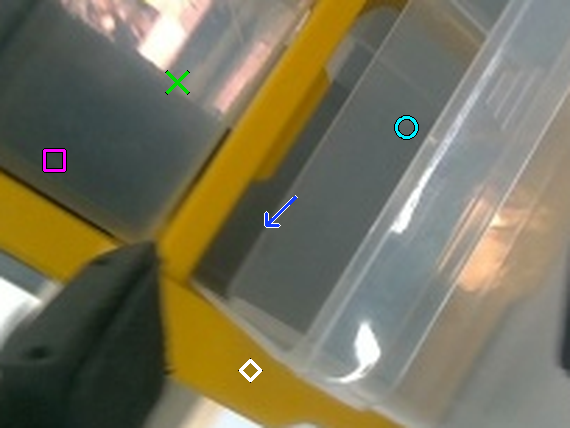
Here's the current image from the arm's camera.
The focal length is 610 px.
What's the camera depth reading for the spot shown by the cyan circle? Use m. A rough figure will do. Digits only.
0.21
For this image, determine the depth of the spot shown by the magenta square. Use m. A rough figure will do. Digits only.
0.17
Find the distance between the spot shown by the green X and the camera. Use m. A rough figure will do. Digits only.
0.19
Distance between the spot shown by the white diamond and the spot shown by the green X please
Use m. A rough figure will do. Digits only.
0.09
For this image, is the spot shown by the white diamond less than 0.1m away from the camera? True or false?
False
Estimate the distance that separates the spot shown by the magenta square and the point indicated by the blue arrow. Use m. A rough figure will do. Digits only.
0.06
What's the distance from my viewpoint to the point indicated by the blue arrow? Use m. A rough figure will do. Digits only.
0.19
